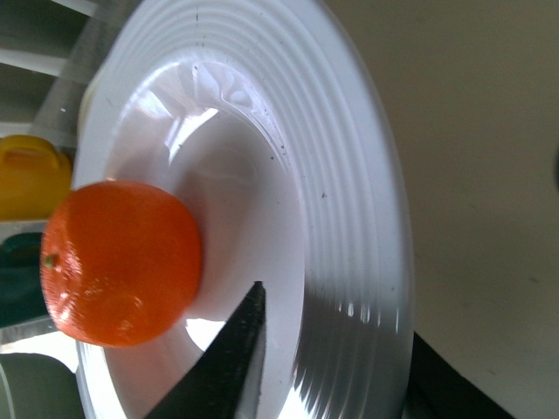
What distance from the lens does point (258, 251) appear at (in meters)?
0.142

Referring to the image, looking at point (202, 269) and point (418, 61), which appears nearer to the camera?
point (418, 61)

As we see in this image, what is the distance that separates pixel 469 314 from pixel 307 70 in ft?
0.260

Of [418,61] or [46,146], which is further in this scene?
[46,146]

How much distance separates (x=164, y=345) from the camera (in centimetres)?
17.4

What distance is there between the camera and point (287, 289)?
131 millimetres

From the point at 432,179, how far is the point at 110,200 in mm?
122

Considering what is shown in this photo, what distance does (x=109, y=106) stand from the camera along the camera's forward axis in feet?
0.599

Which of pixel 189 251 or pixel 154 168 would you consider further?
pixel 154 168

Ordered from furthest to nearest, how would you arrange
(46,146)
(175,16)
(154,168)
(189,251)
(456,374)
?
(46,146) → (154,168) → (189,251) → (175,16) → (456,374)

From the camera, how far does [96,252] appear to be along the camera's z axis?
0.128 m

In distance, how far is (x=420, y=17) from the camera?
106 millimetres

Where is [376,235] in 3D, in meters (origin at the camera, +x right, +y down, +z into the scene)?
(0.020, 0.005, 0.073)

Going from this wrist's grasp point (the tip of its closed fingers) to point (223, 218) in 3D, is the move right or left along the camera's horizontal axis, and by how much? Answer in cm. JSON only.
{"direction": "left", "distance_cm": 3.3}

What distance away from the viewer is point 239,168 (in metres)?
0.149

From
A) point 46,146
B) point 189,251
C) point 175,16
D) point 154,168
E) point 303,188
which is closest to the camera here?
point 303,188

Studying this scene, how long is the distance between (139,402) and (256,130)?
0.460ft

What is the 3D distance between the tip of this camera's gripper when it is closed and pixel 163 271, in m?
0.067

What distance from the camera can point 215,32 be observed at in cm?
11.7

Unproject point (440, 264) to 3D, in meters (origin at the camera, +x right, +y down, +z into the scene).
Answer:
(0.047, 0.015, 0.102)

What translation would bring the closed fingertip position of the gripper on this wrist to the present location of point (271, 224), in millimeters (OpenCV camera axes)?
(-11, -18, 38)

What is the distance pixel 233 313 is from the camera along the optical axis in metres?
0.084

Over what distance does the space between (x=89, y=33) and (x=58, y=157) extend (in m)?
0.108

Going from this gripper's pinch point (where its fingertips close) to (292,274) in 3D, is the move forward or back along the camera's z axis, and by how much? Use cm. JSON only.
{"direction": "forward", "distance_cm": 2.9}

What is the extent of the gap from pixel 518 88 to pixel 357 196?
0.055 meters

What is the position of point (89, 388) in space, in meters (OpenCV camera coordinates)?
(-0.102, 0.094, 0.185)

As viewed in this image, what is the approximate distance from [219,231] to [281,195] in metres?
0.038
